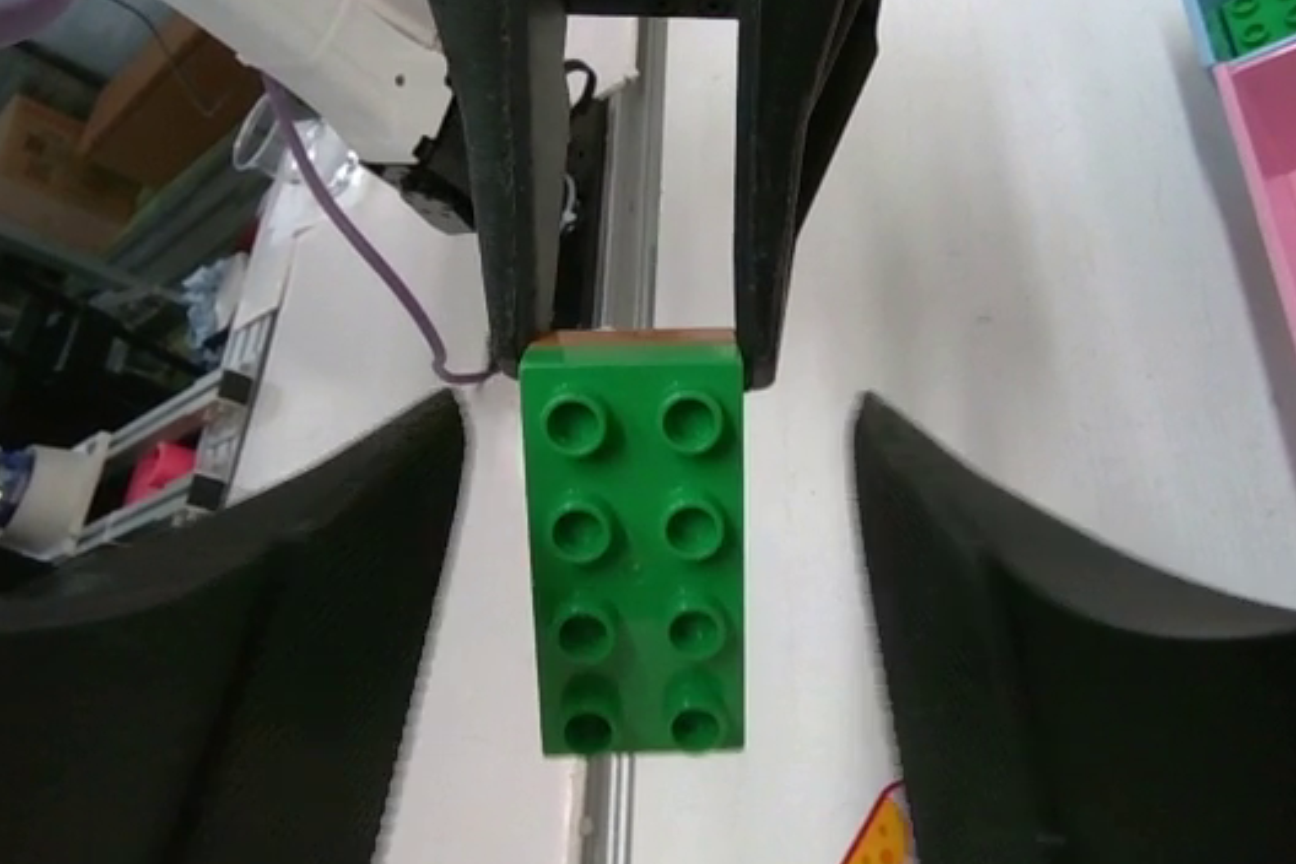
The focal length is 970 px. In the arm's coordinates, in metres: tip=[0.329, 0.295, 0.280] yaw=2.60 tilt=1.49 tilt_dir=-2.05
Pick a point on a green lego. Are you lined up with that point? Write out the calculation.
Green lego: at (629, 413)
Spot straight below the gripper: (1172, 689)
Offset right in the picture ≈ 0.007 m (as if seen from straight overhead; perspective puts the point's pixel left of the landing spot)
Offset up in the picture ≈ -0.008 m (as if seen from straight overhead; perspective puts the point's pixel above the landing spot)
Picture right, in the arm's axes = (cos(yaw), sin(yaw)) = (cos(2.60), sin(2.60)) = (-0.857, 0.516)
Picture up, in the arm's axes = (-sin(yaw), cos(yaw)) = (-0.516, -0.857)
Move = offset right · picture right + offset up · picture up = 0.007 · (-0.857, 0.516) + (-0.008) · (-0.516, -0.857) = (-0.002, 0.010) m
New position = tip + move = (0.329, 0.295) + (-0.002, 0.010) = (0.327, 0.305) m
Length of the move = √((-0.002)² + 0.010²) = 0.010 m
Lined up (within 0.02 m)? 0.010 < 0.02, so yes
